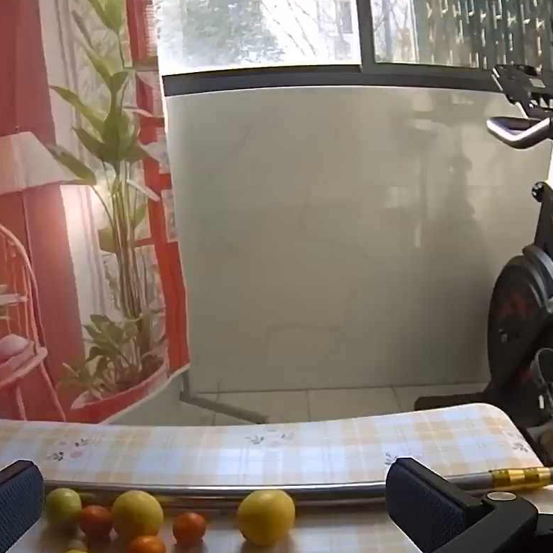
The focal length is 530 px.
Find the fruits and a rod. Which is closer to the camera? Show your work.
Fruits: at (133, 529), depth ≈ 51.4 cm
Rod: at (168, 492), depth ≈ 57.6 cm
Comparison: 51.4 < 57.6
Answer: fruits
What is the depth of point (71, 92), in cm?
106.4
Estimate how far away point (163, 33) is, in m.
1.46
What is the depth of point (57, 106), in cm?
104.1
